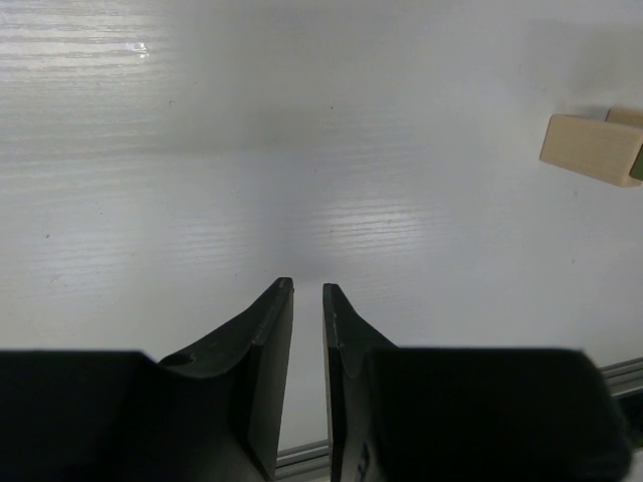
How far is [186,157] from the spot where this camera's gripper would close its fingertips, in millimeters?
97

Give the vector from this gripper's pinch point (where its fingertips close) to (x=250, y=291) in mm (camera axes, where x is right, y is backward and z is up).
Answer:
(-37, -90, -12)

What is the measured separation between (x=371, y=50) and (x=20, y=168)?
175 mm

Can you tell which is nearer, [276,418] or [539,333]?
[276,418]

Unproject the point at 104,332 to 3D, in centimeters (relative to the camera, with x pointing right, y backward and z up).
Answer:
(-12.3, -22.3, -5.0)

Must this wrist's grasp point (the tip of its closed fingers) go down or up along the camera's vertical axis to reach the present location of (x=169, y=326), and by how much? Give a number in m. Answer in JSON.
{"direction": "down", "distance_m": 0.032}

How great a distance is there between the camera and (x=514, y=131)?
0.804 feet

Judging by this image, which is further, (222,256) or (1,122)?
(222,256)

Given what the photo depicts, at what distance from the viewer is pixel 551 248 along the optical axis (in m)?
0.30

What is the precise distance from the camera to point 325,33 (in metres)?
0.19

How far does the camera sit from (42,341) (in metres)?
0.21

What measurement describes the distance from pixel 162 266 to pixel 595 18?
286 millimetres

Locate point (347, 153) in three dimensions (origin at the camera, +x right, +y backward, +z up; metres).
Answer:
(0.014, -0.219, 0.051)

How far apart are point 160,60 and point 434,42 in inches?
5.42

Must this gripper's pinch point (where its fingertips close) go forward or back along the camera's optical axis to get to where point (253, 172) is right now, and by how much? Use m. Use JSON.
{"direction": "forward", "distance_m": 0.059}

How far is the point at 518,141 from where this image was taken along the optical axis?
249 mm

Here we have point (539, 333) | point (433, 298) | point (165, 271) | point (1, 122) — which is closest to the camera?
point (1, 122)

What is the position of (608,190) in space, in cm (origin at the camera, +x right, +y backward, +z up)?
(21.4, -29.1, 4.1)

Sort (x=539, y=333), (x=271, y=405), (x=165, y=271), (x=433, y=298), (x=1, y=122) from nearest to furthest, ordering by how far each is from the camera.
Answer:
(x=271, y=405)
(x=1, y=122)
(x=165, y=271)
(x=433, y=298)
(x=539, y=333)

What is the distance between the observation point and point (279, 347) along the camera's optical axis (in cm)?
11.3

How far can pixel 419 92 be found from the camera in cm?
21.6

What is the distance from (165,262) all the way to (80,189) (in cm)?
5.5

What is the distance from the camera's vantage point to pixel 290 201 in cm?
22.2

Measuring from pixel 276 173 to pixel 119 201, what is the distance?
0.264ft

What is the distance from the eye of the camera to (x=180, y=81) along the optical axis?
0.18m

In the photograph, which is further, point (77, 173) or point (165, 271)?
point (165, 271)

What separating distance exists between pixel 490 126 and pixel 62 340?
27.8 centimetres
